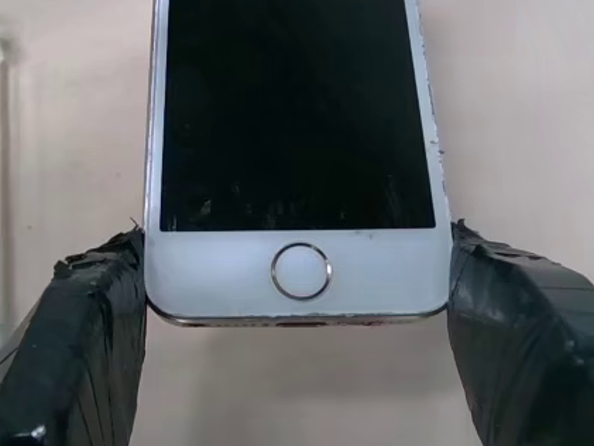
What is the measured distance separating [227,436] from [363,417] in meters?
0.03

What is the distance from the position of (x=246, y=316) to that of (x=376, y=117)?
0.141 ft

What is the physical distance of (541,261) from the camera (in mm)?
82

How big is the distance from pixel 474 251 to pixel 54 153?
0.12 m

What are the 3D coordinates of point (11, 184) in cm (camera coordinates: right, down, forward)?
(-8.0, -1.1, 14.9)

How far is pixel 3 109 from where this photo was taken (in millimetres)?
159

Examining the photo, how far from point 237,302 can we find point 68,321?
0.107ft

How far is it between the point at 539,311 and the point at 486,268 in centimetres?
1.4

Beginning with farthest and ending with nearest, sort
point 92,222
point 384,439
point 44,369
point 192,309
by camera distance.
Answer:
point 92,222 → point 384,439 → point 192,309 → point 44,369

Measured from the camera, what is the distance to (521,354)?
0.244ft

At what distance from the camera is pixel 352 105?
0.10 metres

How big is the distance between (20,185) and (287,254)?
0.311 ft

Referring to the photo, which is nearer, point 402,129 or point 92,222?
point 402,129

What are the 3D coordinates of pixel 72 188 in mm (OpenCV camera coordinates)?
(-63, -10, 150)

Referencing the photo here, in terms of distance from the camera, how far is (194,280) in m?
0.09

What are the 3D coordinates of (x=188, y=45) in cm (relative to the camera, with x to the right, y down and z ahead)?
(-2.1, -3.4, 10.5)

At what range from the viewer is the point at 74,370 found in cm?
5.9

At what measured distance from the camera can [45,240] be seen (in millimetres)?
143

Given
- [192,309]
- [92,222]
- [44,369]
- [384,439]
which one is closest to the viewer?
[44,369]

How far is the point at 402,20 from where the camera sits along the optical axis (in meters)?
0.11

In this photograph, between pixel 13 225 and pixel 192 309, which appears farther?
pixel 13 225

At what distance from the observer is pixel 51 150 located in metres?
0.15

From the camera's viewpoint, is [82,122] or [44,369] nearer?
[44,369]
